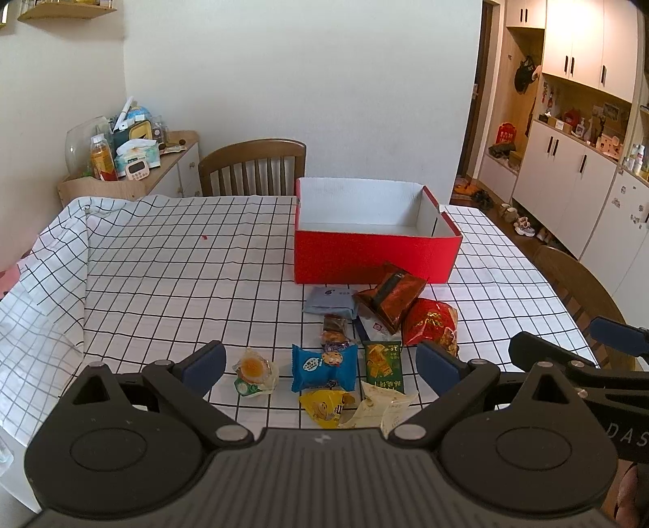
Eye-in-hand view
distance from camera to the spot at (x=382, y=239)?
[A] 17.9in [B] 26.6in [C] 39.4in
[A] 17.9in
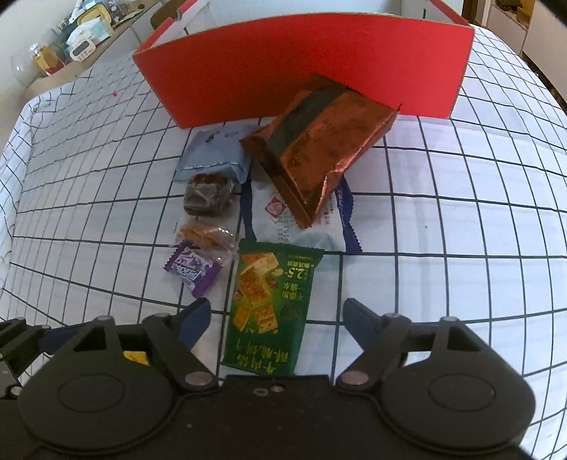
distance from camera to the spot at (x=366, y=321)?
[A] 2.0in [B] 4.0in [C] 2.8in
[B] 4.0in
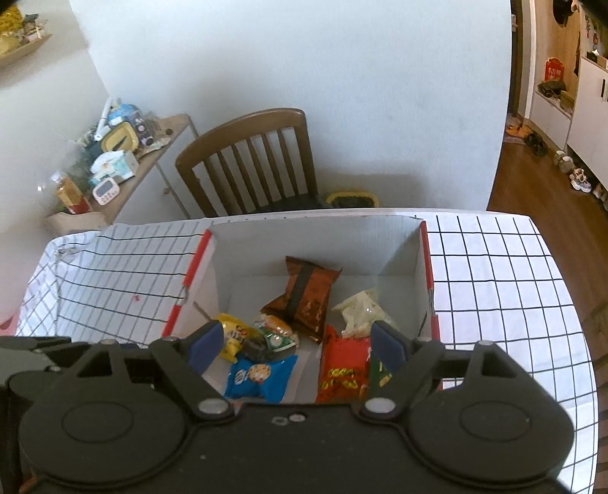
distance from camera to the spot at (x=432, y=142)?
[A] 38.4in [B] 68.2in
[A] 38.4in
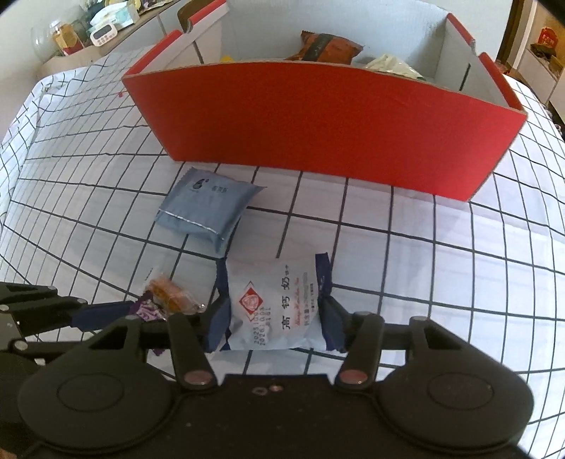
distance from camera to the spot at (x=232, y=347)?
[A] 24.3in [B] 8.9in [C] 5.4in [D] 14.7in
[C] 5.4in
